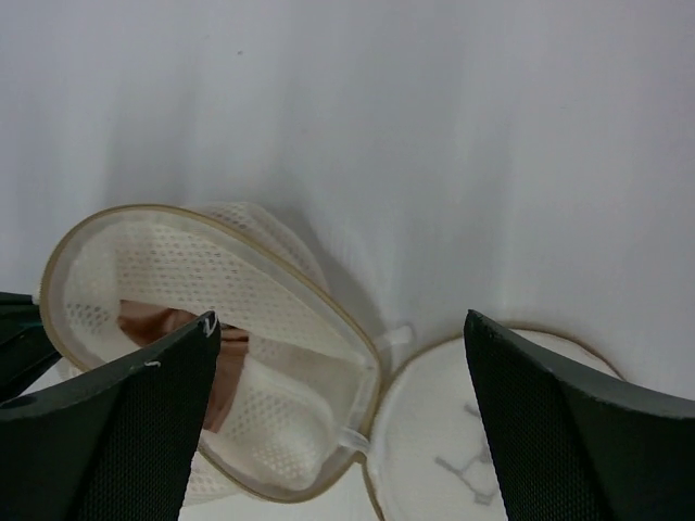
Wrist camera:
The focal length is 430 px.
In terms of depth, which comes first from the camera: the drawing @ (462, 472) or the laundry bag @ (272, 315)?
The laundry bag

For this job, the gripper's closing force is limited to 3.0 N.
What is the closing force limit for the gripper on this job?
The closing force limit is 3.0 N.

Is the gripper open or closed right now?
The gripper is open, with its two fingers spread wide apart.

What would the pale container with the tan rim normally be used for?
It is normally used to protect delicate clothes in the wash.

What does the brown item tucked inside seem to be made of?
It seems to be made of soft, smooth fabric.

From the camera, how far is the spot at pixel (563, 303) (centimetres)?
24.0 cm

